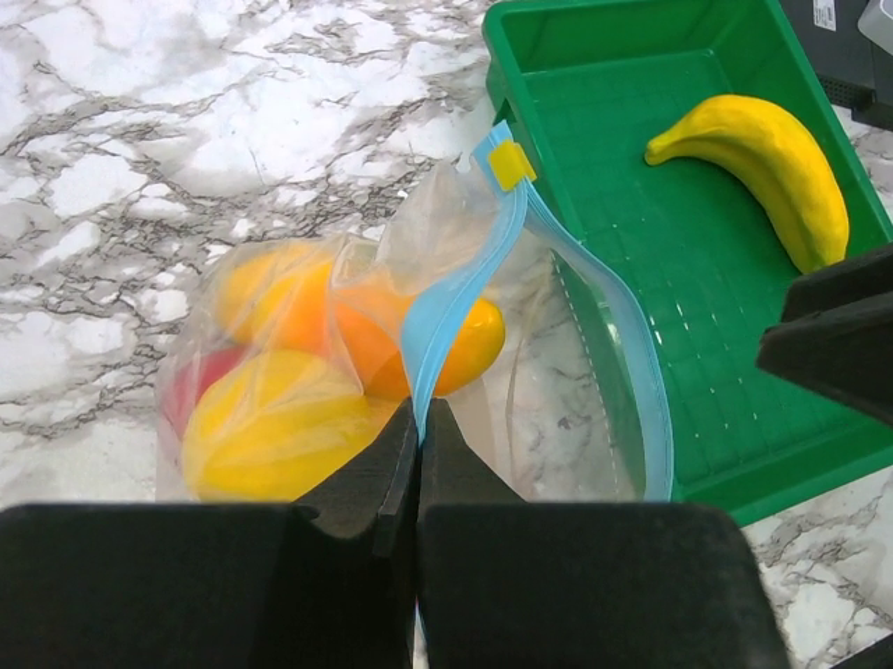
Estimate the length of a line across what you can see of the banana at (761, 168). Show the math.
Real size ≈ 14.0 cm
Edges: (686, 115), (848, 230)
Apparent size = √((848 - 686)² + (230 - 115)²) = 199 px
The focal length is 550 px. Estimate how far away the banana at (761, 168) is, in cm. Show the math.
Distance = focal length × real size / apparent size = 550 × 14.0 / 199 = 38.7 cm
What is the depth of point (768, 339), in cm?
14.0
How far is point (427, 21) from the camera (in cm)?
43.8
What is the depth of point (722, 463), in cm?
38.1
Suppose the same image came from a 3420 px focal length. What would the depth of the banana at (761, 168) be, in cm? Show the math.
Distance = focal length × real size / apparent size = 3420 × 14.0 / 199 = 240.6 cm
